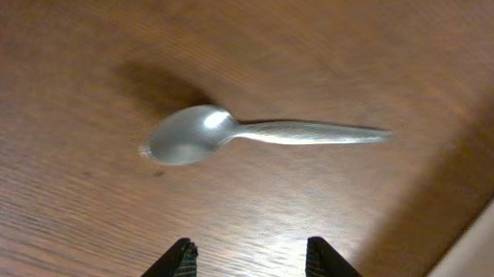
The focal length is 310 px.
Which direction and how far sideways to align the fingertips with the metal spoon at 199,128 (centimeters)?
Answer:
Roughly 2.4 cm to the left.
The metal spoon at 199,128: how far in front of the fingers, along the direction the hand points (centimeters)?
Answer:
6.4 cm or so.
